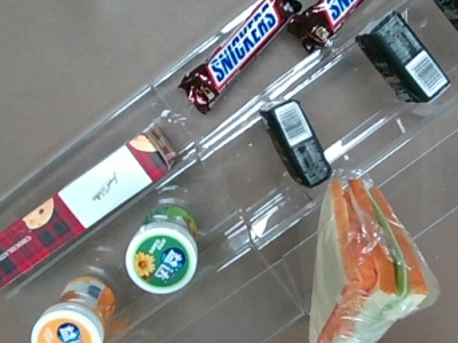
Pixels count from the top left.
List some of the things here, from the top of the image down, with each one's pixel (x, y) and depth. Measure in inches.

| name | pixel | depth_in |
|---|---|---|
| chocolate bar | [389, 43] | 15.6 |
| chocolate bar | [302, 154] | 16.3 |

